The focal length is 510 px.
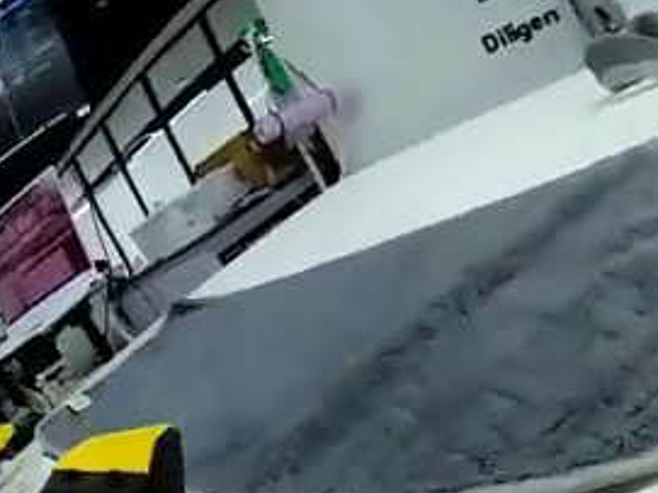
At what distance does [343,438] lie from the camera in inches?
8.95

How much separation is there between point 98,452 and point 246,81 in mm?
4194

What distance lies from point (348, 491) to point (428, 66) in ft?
9.308

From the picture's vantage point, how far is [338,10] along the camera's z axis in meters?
2.797

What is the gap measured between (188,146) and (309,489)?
4703 mm

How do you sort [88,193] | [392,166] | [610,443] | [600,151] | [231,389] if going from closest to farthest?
[610,443], [231,389], [600,151], [392,166], [88,193]

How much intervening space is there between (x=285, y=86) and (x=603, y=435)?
8.956ft

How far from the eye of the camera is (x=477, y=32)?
2549mm

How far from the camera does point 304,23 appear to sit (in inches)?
114.08

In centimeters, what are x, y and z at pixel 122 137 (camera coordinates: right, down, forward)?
(-221.7, -106.1, 501.2)

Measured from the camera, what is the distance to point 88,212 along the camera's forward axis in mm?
5705

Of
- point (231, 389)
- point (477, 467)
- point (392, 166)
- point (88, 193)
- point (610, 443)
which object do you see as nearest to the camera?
point (610, 443)

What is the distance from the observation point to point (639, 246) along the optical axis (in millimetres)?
220

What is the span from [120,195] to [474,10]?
428.7 centimetres

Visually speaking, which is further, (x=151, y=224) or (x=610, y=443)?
(x=151, y=224)

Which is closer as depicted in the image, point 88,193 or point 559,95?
point 559,95

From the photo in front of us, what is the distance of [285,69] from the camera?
2.709m

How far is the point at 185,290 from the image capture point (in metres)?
2.664

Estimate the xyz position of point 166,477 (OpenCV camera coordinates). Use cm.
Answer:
(-3.9, 5.1, 10.4)

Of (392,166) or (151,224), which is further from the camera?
(151,224)

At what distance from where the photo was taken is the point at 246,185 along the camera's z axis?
121.37 inches

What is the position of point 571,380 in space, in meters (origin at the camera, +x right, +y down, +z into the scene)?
(0.088, 0.052, 0.173)

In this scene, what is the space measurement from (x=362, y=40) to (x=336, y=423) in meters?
2.879
